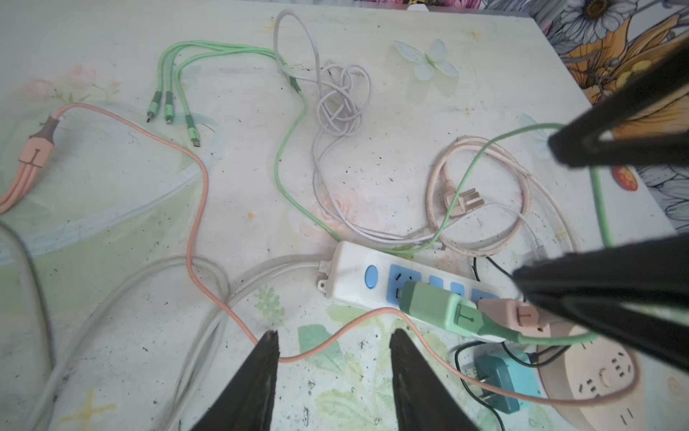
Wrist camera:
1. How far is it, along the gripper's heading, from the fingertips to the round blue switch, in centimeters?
Approx. 12.0 centimetres.
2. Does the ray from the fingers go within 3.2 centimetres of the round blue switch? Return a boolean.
false
